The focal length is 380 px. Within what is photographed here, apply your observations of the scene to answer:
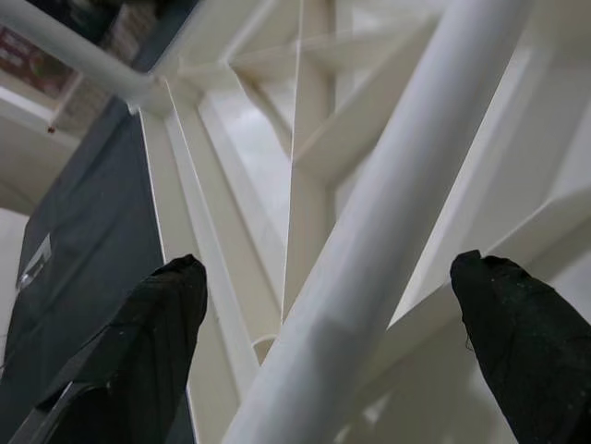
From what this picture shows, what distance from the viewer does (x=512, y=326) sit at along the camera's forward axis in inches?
2.95

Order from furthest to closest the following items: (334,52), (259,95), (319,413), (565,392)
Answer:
(259,95) > (334,52) > (319,413) > (565,392)

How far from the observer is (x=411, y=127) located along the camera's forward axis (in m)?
0.115

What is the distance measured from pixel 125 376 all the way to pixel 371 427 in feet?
0.387

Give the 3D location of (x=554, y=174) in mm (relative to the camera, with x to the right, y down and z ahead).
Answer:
(102, -18, 143)

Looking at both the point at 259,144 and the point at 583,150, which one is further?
the point at 259,144

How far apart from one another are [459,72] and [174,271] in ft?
0.348

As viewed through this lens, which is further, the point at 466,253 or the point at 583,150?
the point at 583,150

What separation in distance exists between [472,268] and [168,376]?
7.5cm

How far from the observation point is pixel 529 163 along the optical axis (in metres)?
0.152

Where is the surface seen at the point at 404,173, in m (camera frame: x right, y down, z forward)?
(0.034, -0.014, 0.112)

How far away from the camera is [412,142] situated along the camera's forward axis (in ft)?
0.372

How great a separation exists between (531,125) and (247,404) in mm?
155

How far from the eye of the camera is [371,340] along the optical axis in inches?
4.12

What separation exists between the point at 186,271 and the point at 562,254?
0.124 metres

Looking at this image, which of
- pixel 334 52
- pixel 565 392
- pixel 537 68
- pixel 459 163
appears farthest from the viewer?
pixel 334 52

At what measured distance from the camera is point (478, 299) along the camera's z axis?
8.6 cm

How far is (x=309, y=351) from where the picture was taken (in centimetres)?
9.8

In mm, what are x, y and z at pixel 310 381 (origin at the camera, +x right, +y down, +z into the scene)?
(5, 42, 96)

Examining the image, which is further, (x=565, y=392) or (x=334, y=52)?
(x=334, y=52)

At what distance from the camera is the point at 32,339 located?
22.81 inches

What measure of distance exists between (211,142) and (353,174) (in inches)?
6.77

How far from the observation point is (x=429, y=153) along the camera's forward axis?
112 mm
